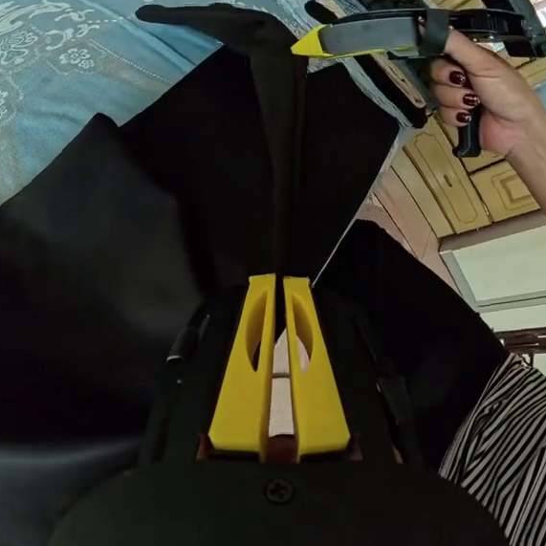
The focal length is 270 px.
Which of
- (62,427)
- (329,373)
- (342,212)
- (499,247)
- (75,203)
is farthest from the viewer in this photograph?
(499,247)

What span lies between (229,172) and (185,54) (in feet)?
0.747

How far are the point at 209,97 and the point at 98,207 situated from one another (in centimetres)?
19.8

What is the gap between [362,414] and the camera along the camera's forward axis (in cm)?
6.5

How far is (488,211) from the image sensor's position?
4.548 feet

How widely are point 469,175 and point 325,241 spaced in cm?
158.5

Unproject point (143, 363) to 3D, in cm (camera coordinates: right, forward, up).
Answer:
(-11.3, 21.1, -7.7)

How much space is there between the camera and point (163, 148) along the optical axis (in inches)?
10.15

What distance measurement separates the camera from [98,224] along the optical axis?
0.700 feet

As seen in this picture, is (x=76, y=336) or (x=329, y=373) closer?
(x=329, y=373)

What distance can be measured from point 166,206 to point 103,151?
91 millimetres

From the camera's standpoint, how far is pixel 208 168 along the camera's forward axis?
0.276m

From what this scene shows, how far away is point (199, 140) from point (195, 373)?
27.6 centimetres

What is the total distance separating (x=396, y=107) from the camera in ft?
1.747

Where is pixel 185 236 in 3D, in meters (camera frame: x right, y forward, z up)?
(-0.084, 0.250, 0.035)

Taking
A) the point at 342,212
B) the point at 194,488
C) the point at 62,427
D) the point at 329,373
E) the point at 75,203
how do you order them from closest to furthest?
the point at 194,488 → the point at 329,373 → the point at 62,427 → the point at 75,203 → the point at 342,212

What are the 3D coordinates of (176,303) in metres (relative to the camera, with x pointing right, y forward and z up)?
(-0.088, 0.235, -0.027)

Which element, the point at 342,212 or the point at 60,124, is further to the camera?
the point at 342,212

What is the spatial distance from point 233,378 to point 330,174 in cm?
35.4

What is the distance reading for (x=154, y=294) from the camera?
0.227m

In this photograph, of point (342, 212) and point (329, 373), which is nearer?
point (329, 373)

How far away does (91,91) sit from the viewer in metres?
0.235

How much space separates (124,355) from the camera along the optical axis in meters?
0.205
